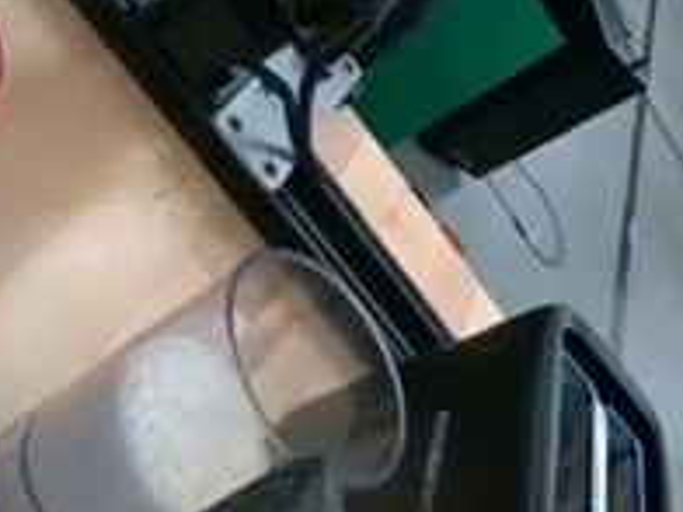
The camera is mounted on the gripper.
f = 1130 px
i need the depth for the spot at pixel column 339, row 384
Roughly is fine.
Roughly 41 centimetres
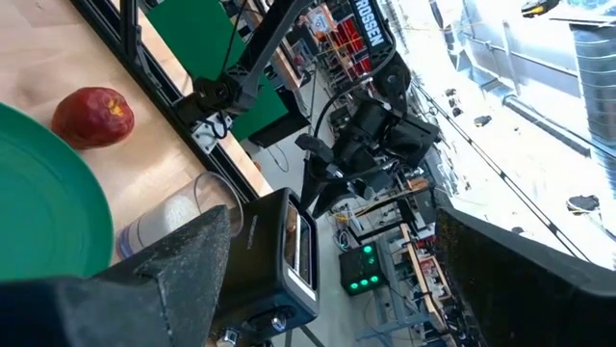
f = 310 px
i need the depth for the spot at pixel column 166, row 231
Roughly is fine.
Roughly 36 centimetres
